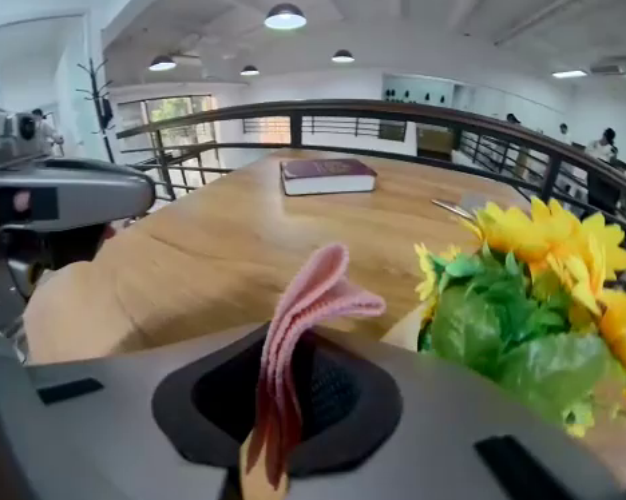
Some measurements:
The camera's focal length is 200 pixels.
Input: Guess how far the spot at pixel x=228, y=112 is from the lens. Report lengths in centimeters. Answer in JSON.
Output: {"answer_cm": 92.9}
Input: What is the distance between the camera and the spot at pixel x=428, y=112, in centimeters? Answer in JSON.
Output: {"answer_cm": 64.3}
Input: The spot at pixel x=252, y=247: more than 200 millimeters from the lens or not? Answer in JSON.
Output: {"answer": true}
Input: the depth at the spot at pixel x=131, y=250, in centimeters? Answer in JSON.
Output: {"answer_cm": 27.5}
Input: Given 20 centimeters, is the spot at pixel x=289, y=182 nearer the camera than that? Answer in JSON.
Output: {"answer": false}
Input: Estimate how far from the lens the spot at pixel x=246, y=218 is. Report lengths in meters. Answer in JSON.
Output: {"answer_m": 0.367}
